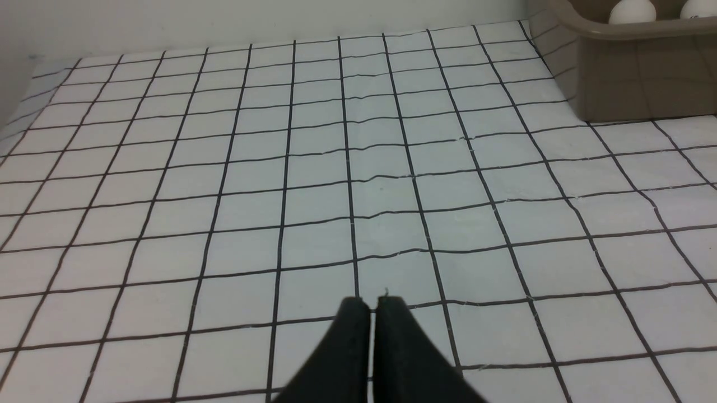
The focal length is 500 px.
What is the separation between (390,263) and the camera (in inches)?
11.91

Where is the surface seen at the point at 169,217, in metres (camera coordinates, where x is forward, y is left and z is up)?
(0.348, 0.131, -0.007)

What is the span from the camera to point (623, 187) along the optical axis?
33.4 cm

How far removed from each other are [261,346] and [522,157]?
0.226 metres

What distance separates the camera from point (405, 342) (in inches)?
3.63

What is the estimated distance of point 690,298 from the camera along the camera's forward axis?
0.265m

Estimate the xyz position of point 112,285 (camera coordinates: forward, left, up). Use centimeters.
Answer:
(30.3, 14.8, -4.7)

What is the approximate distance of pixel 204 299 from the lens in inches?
11.51

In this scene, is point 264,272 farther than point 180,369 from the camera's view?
Yes

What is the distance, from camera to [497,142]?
15.11 inches

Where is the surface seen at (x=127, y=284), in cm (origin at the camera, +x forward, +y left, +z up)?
(30.5, 14.0, -4.6)

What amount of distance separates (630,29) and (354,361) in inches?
13.63

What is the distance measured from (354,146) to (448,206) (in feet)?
0.328

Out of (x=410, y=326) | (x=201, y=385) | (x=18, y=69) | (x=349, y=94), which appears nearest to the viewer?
(x=410, y=326)

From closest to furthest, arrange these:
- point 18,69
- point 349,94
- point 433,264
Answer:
1. point 433,264
2. point 349,94
3. point 18,69

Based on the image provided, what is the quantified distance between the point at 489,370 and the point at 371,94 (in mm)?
280

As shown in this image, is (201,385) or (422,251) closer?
(201,385)

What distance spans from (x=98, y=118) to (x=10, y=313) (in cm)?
21.6

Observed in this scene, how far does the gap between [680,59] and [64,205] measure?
0.448 metres

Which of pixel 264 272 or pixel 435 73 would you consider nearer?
pixel 264 272

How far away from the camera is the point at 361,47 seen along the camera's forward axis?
525mm

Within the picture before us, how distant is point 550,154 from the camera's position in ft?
1.203

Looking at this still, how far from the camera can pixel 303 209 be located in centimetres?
34.6
